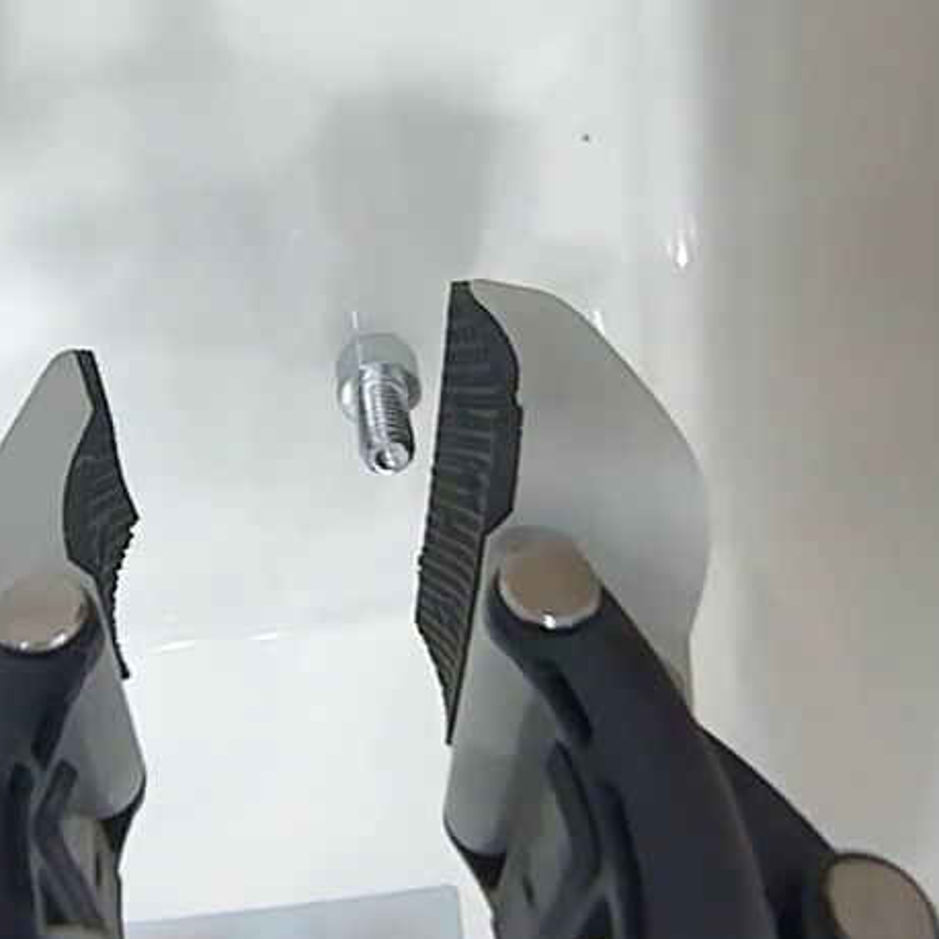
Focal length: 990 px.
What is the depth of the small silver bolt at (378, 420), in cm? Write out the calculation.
Physical size ≈ 2.1 cm
Opposite edges: (378, 333), (378, 472)
Apparent size = 472 - 333 = 139 px
Depth = focal length × physical size / apparent size = 990 × 2.1 / 139 = 15.0 cm
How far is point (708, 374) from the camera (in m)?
0.151
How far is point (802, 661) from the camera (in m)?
0.150
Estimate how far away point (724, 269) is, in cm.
13.7
